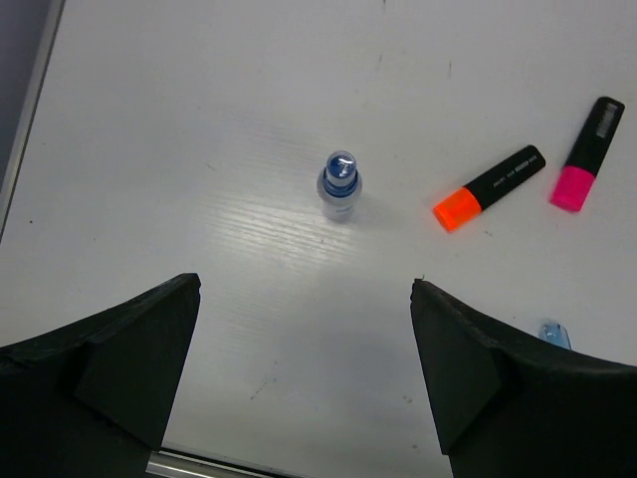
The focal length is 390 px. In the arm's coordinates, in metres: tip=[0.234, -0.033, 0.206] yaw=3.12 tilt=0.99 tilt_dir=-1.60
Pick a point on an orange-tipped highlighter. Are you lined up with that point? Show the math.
Orange-tipped highlighter: at (481, 193)
Spot straight below the gripper: (310, 286)
Gap right in the picture ≈ 0.143 m
Gap up in the picture ≈ 0.078 m
Picture right, in the arm's axes = (cos(yaw), sin(yaw)) = (cos(3.12), sin(3.12)) = (-1.000, 0.022)
Picture up, in the arm's axes = (-sin(yaw), cos(yaw)) = (-0.022, -1.000)
Move = gap right * picture right + gap up * picture up = 0.143 * (-1.000, 0.022) + 0.078 * (-0.022, -1.000) = (-0.145, -0.075) m
Target = tip + move = (0.234, -0.033) + (-0.145, -0.075) = (0.089, -0.108) m
Distance to move = sqrt((-0.145)^2 + (-0.075)^2) = 0.163 m
Lined up (within 0.02 m)? 0.163 >= 0.02, so no
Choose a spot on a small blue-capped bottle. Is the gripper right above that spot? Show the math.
Small blue-capped bottle: at (339, 184)
Spot straight below the gripper: (310, 286)
Gap right in the picture ≈ 0.019 m
Gap up in the picture ≈ 0.059 m
Picture right, in the arm's axes = (cos(yaw), sin(yaw)) = (cos(3.12), sin(3.12)) = (-1.000, 0.022)
Picture up, in the arm's axes = (-sin(yaw), cos(yaw)) = (-0.022, -1.000)
Move = gap right * picture right + gap up * picture up = 0.019 * (-1.000, 0.022) + 0.059 * (-0.022, -1.000) = (-0.020, -0.059) m
Target = tip + move = (0.234, -0.033) + (-0.020, -0.059) = (0.214, -0.092) m
Distance to move = sqrt((-0.020)^2 + (-0.059)^2) = 0.062 m
Lined up (within 0.02 m)? 0.062 >= 0.02, so no
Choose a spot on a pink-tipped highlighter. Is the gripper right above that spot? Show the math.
Pink-tipped highlighter: at (591, 146)
Spot straight below the gripper: (310, 286)
Gap right in the picture ≈ 0.239 m
Gap up in the picture ≈ 0.119 m
Picture right, in the arm's axes = (cos(yaw), sin(yaw)) = (cos(3.12), sin(3.12)) = (-1.000, 0.022)
Picture up, in the arm's axes = (-sin(yaw), cos(yaw)) = (-0.022, -1.000)
Move = gap right * picture right + gap up * picture up = 0.239 * (-1.000, 0.022) + 0.119 * (-0.022, -1.000) = (-0.242, -0.114) m
Target = tip + move = (0.234, -0.033) + (-0.242, -0.114) = (-0.008, -0.147) m
Distance to move = sqrt((-0.242)^2 + (-0.114)^2) = 0.268 m
Lined up (within 0.02 m)? 0.268 >= 0.02, so no
